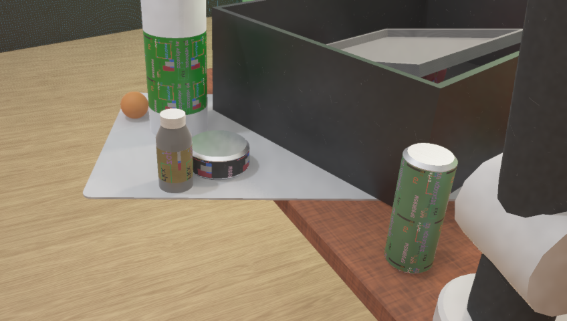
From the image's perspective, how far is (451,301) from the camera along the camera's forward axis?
49.5cm

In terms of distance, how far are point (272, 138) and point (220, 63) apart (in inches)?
5.91

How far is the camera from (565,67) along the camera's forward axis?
33.4 cm

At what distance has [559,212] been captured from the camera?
385mm

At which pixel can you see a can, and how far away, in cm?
(419,206), 53.1 cm

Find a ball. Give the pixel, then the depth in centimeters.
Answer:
[134, 105], 83.3 centimeters

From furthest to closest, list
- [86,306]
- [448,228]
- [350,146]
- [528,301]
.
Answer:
[86,306] > [350,146] > [448,228] > [528,301]

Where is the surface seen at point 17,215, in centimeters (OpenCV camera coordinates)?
(-97.2, 19.9, 198.2)

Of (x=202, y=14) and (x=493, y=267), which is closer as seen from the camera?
(x=493, y=267)

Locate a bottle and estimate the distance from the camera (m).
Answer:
(174, 152), 0.653 m

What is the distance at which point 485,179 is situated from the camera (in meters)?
0.442

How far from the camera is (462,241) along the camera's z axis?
633 mm

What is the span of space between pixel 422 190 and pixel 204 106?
15.67 inches

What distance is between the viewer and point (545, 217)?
0.387 meters

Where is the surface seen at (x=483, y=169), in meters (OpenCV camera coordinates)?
(0.166, 0.007, 0.448)

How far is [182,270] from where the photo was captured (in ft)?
5.810

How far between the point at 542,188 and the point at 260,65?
1.581ft

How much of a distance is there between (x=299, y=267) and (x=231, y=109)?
1055 mm

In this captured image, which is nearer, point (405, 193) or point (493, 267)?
point (493, 267)

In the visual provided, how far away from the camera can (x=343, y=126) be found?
0.700 m
